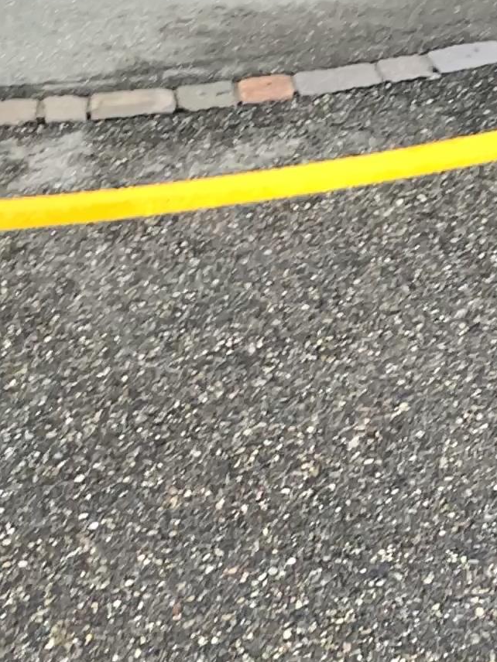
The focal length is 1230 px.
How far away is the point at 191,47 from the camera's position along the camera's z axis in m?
4.02

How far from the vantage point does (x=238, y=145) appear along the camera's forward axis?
11.2 feet

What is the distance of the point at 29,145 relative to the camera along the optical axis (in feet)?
11.5

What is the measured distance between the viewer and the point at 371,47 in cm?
394

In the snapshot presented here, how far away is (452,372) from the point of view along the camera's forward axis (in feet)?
8.05

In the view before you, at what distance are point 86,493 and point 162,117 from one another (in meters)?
1.63

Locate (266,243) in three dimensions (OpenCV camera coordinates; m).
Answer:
(0.04, -0.20, 2.95)

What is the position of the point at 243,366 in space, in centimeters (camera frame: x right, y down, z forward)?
(-1, 7, 253)

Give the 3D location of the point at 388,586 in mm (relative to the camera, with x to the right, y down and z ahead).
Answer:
(228, 418, 1978)

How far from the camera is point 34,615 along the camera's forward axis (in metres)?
2.01

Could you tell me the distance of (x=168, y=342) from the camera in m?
2.63

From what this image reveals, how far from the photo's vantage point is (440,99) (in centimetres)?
358

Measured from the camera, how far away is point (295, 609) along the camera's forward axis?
1956 mm
